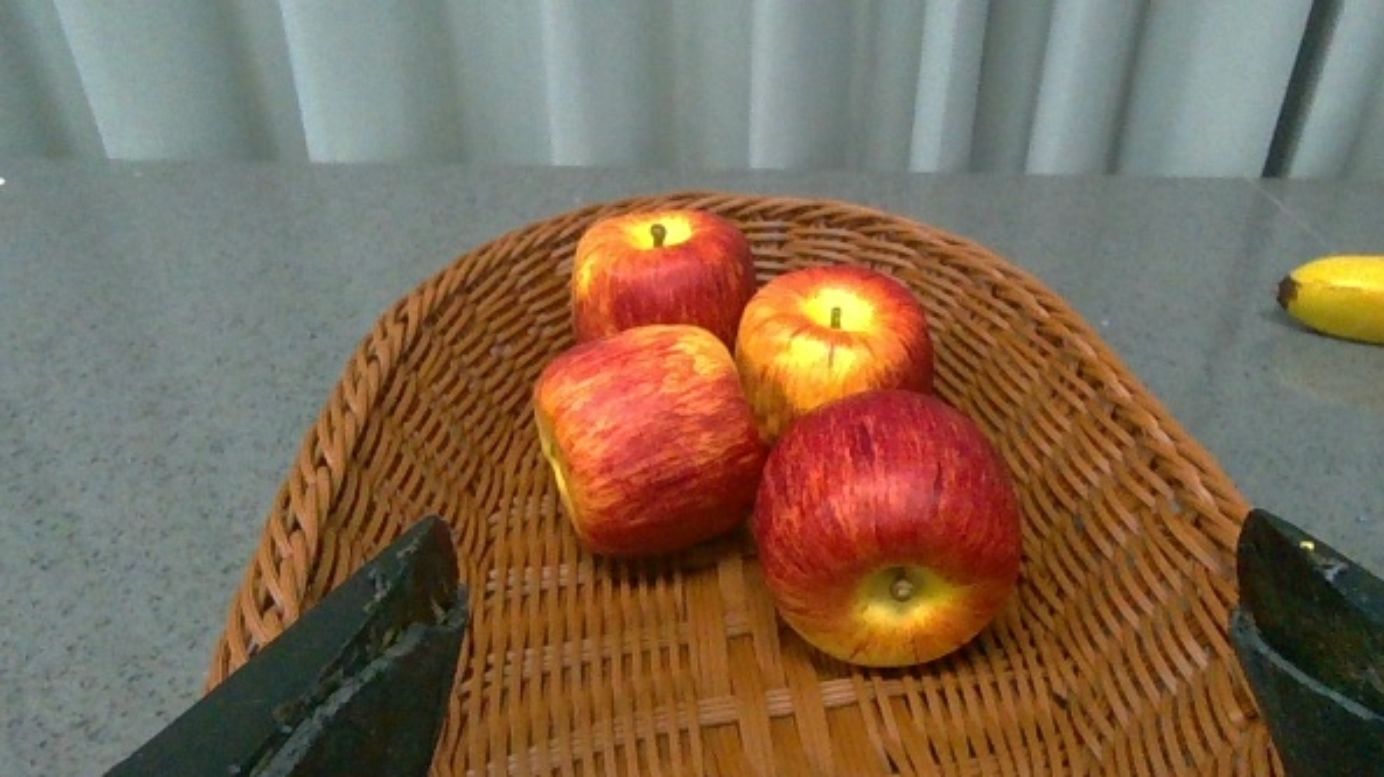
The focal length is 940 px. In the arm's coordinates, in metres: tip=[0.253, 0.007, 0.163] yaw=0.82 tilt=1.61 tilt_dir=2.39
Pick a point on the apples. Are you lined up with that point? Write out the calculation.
Apples: pixel (654, 435)
Where the gripper would land, going straight down: below the image
Gap right in the image ≈ -0.031 m
Gap up in the image ≈ 0.134 m
Image right, in the arm's axes = (cos(yaw), sin(yaw)) = (cos(0.82), sin(0.82)) = (0.682, 0.731)
Image up, in the arm's axes = (-sin(yaw), cos(yaw)) = (-0.731, 0.682)
Move = gap right × image right + gap up × image up = -0.031 × (0.682, 0.731) + 0.134 × (-0.731, 0.682) = (-0.119, 0.069) m
Goal = tip + move = (0.253, 0.007) + (-0.119, 0.069) = (0.134, 0.076) m
Length of the move = √((-0.119)² + 0.069²) = 0.138 m
Lined up (within 0.02 m)? 0.138 ≥ 0.02, so no
